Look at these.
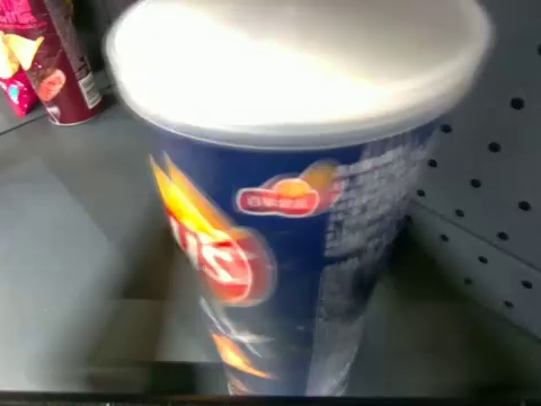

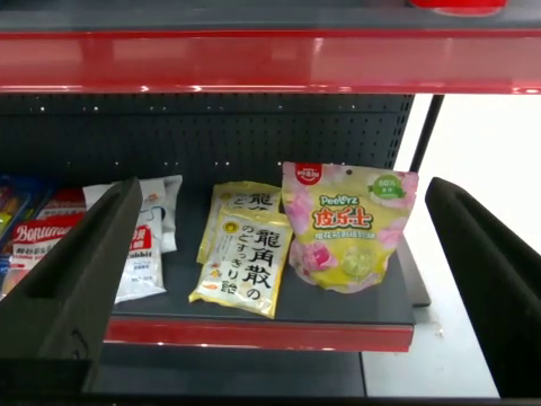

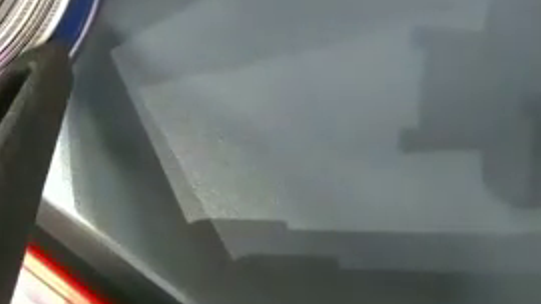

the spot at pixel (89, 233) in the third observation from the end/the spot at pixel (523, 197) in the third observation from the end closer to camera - The spot at pixel (523, 197) in the third observation from the end.
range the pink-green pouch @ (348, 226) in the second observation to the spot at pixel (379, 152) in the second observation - 0.237 meters.
